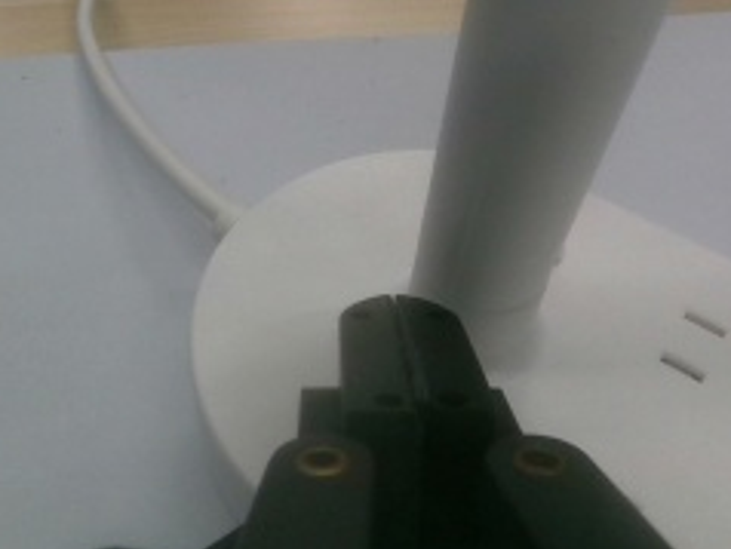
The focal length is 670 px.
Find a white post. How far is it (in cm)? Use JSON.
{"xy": [566, 7], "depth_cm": 6.9}
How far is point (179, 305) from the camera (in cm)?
16.1
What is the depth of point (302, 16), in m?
0.29
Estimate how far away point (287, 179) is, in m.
0.19
